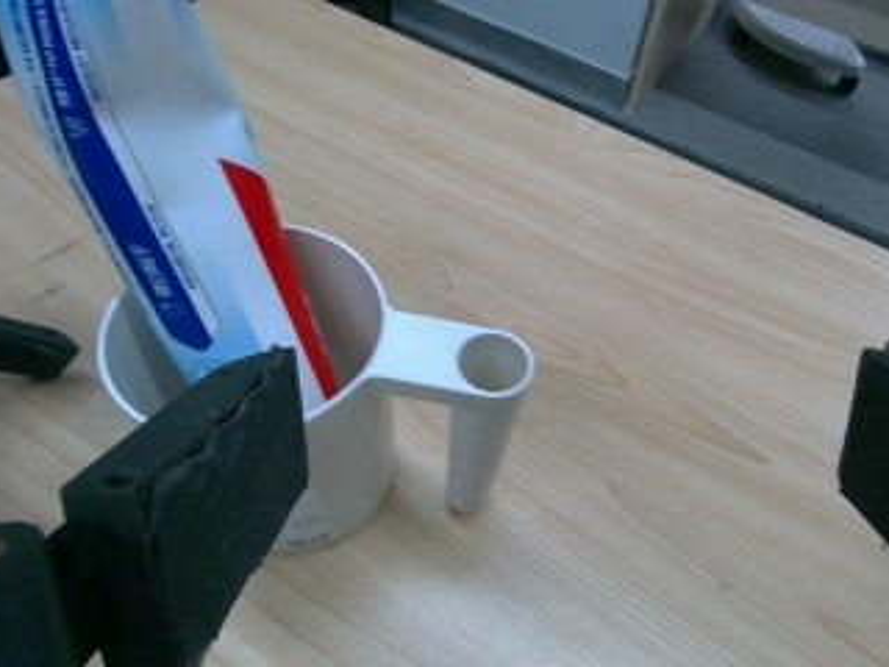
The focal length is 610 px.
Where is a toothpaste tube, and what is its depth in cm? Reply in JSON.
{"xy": [126, 93], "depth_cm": 13.5}
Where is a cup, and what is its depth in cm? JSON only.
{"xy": [409, 354], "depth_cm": 16.2}
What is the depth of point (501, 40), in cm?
158.8
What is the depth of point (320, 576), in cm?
21.8
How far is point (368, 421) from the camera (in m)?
0.175
